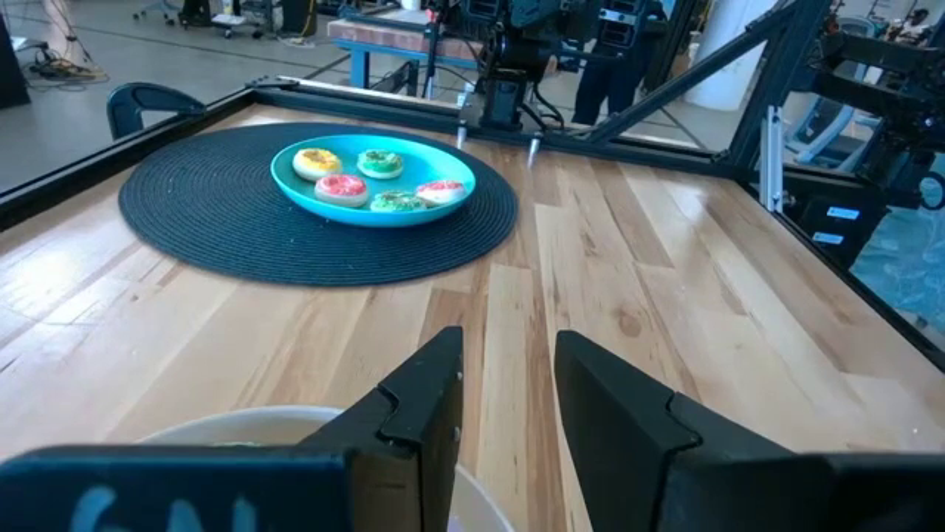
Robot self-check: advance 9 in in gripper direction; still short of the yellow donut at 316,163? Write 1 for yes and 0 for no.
1
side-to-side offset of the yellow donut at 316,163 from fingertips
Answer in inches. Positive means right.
-7.0
